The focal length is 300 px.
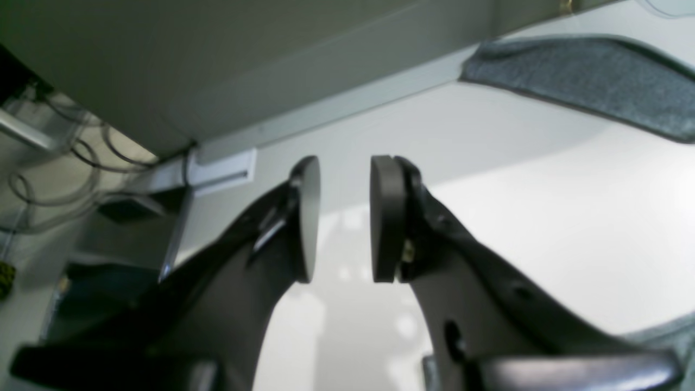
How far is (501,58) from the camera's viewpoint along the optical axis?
0.429 meters

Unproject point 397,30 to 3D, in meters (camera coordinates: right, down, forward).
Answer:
(0.067, -0.255, 0.446)

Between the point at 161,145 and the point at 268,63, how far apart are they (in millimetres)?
299

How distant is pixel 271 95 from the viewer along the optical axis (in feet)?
1.720

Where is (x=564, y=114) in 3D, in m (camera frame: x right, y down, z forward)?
(0.255, -0.102, 0.354)

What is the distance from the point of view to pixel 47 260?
59.2 centimetres

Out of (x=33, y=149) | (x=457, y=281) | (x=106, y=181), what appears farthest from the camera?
(x=33, y=149)

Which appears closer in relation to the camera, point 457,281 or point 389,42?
point 457,281

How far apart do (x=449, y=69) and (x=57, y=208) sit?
0.899 m

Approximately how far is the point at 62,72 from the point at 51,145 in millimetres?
612

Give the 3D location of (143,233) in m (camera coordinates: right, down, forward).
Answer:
(-0.367, 0.061, 0.514)

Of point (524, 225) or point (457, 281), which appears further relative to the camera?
point (524, 225)

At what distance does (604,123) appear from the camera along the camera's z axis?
33.1 centimetres

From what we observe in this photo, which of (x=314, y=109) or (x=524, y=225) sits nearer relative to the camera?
(x=524, y=225)

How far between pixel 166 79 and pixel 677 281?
2.232 feet

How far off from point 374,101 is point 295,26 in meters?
0.162

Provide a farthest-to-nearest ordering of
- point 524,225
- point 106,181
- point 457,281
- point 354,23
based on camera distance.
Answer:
point 106,181 > point 354,23 > point 524,225 > point 457,281

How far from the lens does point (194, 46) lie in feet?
1.444

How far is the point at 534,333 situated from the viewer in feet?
0.163

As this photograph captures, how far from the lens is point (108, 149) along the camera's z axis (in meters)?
0.715

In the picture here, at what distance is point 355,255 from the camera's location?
0.369m

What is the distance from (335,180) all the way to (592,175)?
0.309 metres

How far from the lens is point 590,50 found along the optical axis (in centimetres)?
38.0
